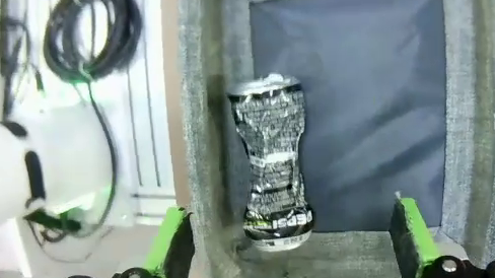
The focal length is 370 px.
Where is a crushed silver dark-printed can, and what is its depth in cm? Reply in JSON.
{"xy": [273, 168], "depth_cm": 27.4}
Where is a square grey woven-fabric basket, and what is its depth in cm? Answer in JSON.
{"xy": [198, 66], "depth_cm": 24.3}
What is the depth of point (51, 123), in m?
0.40
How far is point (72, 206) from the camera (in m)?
0.45
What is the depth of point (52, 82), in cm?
46.4
